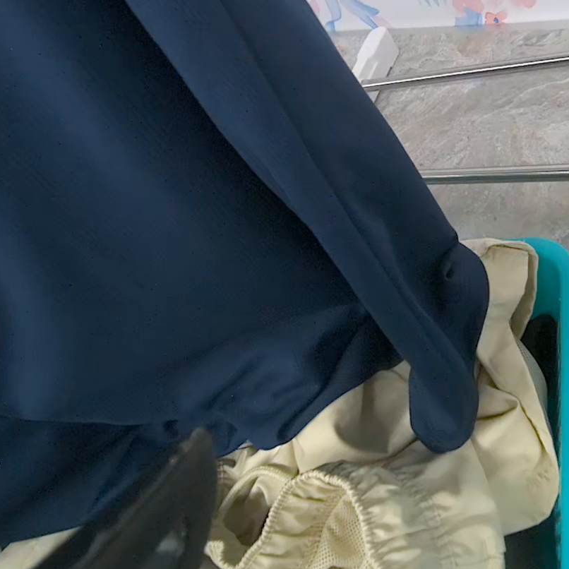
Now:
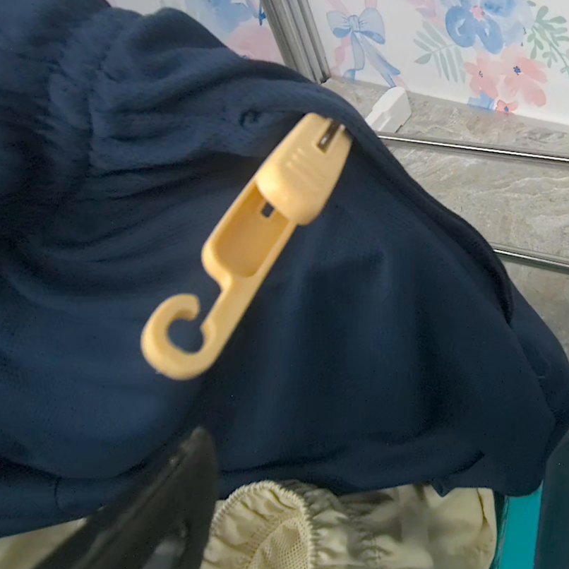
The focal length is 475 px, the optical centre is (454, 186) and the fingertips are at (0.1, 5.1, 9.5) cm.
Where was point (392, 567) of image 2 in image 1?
[454, 520]
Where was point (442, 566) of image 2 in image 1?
[506, 502]
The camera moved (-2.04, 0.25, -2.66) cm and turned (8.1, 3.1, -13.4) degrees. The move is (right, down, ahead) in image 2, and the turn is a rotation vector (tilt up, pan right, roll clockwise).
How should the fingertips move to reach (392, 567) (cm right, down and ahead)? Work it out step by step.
Same point in image 1: (454, 520)
Lens distortion: small, but non-square pixels can throw off triangulation
Depth by eye ≈ 23.8 cm
Right of the camera ≈ -3.0 cm
Down from the camera ≈ 17.8 cm
Offset = (right, down, depth) − fingertips = (-3.0, 17.8, 23.8) − (0.1, 5.1, 9.5) = (-3.1, 12.7, 14.3) cm
Would closing now pinch that exact spot? no
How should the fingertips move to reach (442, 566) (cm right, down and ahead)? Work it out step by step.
Same point in image 1: (506, 502)
Lens distortion: small, but non-square pixels can throw off triangulation
Depth by eye ≈ 26.5 cm
Right of the camera ≈ -0.6 cm
Down from the camera ≈ 19.8 cm
Offset = (right, down, depth) − fingertips = (-0.6, 19.8, 26.5) − (0.1, 5.1, 9.5) = (-0.7, 14.7, 17.0) cm
Would closing now pinch that exact spot? no
